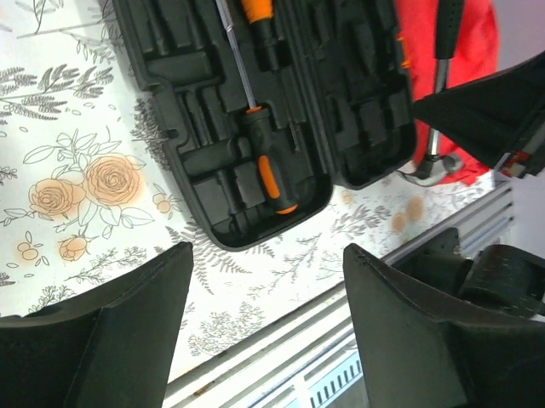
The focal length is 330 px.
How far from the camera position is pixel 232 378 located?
0.322m

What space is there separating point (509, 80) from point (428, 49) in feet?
0.821

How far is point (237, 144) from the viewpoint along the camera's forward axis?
292 mm

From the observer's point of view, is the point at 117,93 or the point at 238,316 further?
the point at 238,316

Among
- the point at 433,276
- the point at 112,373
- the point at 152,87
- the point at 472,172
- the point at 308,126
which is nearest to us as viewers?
the point at 112,373

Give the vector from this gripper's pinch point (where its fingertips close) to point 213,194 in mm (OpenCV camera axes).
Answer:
(-46, -30, 122)

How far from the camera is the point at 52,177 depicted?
23.1cm

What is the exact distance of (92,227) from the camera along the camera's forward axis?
0.811ft

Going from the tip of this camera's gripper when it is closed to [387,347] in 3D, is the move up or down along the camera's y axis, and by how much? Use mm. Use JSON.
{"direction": "down", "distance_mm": 20}

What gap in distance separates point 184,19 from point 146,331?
0.239m

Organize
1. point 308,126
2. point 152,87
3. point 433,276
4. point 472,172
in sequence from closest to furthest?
point 152,87 → point 308,126 → point 433,276 → point 472,172

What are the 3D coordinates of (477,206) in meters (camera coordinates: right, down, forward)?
(0.349, -0.003, 0.564)

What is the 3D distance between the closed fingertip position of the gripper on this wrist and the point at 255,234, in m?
0.148

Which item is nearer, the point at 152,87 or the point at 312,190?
the point at 152,87

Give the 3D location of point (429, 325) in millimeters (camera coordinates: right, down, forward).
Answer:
(32, 24, 68)

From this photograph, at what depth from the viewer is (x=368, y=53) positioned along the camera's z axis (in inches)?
14.23

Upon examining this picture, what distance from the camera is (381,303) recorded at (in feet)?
0.318

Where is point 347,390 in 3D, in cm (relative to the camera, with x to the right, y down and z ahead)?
(9.3, 23.1, 41.6)

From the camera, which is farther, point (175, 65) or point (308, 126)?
point (308, 126)

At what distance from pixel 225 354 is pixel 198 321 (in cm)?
4.7

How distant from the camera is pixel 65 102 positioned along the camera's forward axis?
0.232m

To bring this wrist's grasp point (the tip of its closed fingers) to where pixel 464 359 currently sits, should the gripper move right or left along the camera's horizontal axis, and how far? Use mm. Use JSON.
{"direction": "right", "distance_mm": 36}

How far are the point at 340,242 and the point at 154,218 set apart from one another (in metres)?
0.215

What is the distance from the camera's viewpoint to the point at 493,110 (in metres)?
0.227

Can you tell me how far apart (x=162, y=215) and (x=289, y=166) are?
4.82 inches

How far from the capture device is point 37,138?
22.5cm

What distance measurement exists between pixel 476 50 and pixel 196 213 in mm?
467
